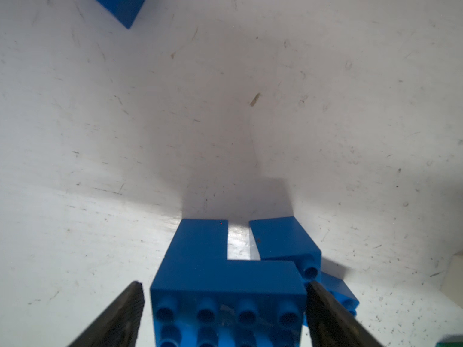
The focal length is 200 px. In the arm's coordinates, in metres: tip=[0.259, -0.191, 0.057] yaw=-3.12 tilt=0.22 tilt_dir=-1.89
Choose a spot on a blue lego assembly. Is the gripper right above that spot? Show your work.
Blue lego assembly: at (227, 305)
Spot straight below the gripper: (223, 290)
Gap right in the picture ≈ 0.001 m
Gap up in the picture ≈ 0.007 m (measured parallel to the ground, though from here the point appears below the landing spot)
Picture right, in the arm's axes = (cos(yaw), sin(yaw)) = (cos(-3.12), sin(-3.12)) = (-1.000, -0.022)
Picture up, in the arm's axes = (-sin(yaw), cos(yaw)) = (0.022, -1.000)
Move = gap right × picture right + gap up × picture up = 0.001 × (-1.000, -0.022) + 0.007 × (0.022, -1.000) = (-0.001, -0.007) m
Target = tip + move = (0.259, -0.191) + (-0.001, -0.007) = (0.258, -0.198) m
Length of the move = √((-0.001)² + (-0.007)²) = 0.007 m
Lined up (within 0.02 m)? 0.007 < 0.02, so yes
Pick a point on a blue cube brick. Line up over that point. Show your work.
Blue cube brick: at (283, 240)
Spot straight below the gripper: (223, 290)
Gap right in the picture ≈ 0.035 m
Gap up in the picture ≈ 0.011 m
Picture right, in the arm's axes = (cos(yaw), sin(yaw)) = (cos(-3.12), sin(-3.12)) = (-1.000, -0.022)
Picture up, in the arm's axes = (-sin(yaw), cos(yaw)) = (0.022, -1.000)
Move = gap right × picture right + gap up × picture up = 0.035 × (-1.000, -0.022) + 0.011 × (0.022, -1.000) = (-0.035, -0.012) m
Target = tip + move = (0.259, -0.191) + (-0.035, -0.012) = (0.224, -0.203) m
Length of the move = √((-0.035)² + (-0.012)²) = 0.037 m
Lined up already (within 0.02 m)? 0.037 ≥ 0.02, so no
